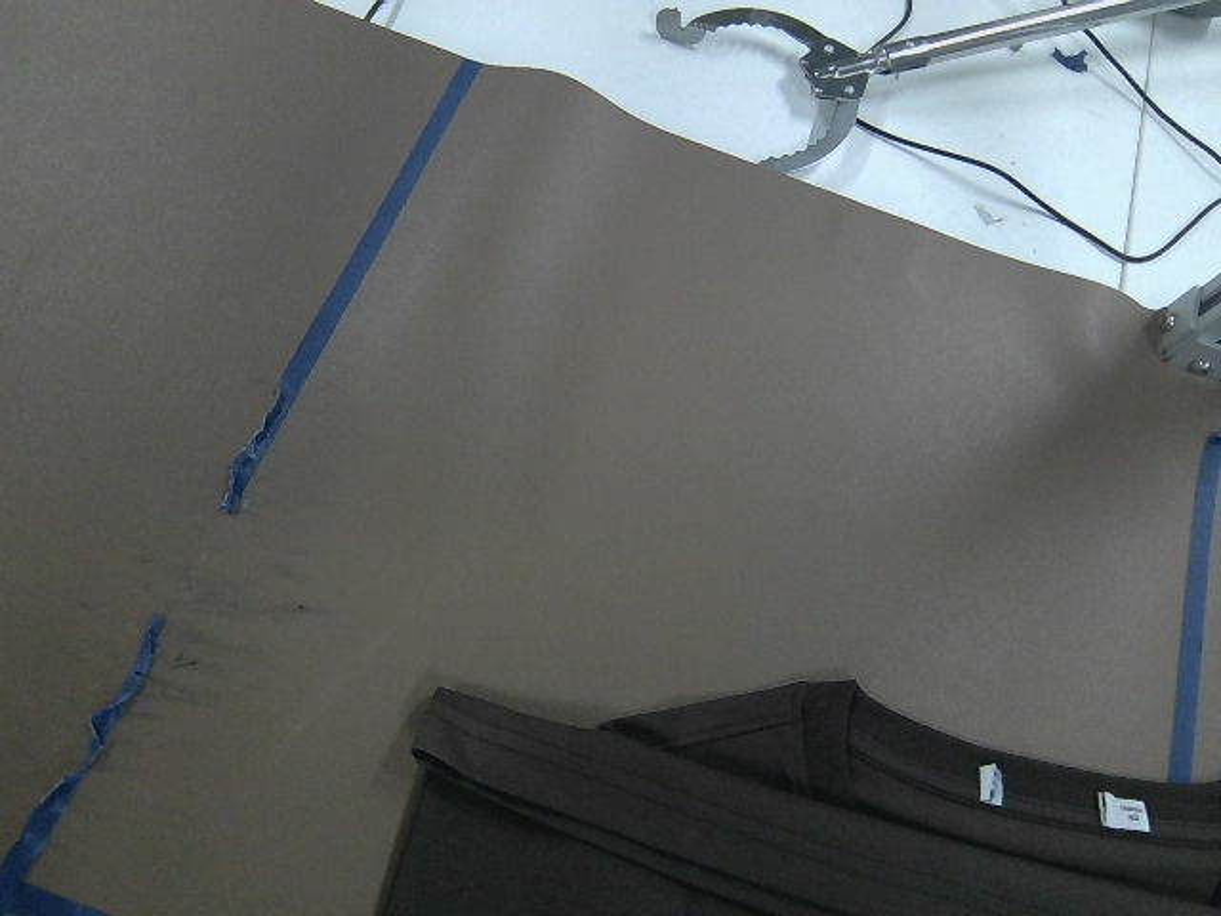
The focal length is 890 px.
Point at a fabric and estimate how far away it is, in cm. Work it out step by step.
Position in the image: (693, 810)
Edges: (418, 800), (1206, 797)
Span in the image = √((1206 − 418)² + (800 − 797)²) = 788 px
Physical span ≈ 31.1 cm
Depth = focal length × physical span ÷ span in the image = 890 × 31.1 ÷ 788 = 35.1 cm
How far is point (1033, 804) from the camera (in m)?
0.34
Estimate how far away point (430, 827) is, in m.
0.32
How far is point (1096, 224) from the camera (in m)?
0.60
